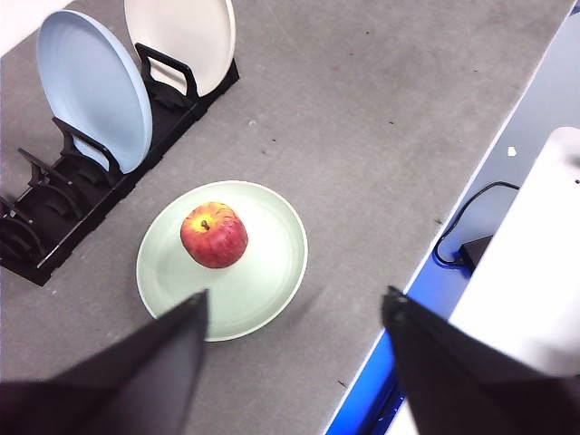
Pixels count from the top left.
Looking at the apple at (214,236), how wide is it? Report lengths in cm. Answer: About 6.8 centimeters
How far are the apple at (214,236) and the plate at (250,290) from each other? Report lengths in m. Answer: About 0.079 meters
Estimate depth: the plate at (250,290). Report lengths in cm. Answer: About 47.9 centimeters
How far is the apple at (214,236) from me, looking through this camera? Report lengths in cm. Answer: About 45.1 centimeters
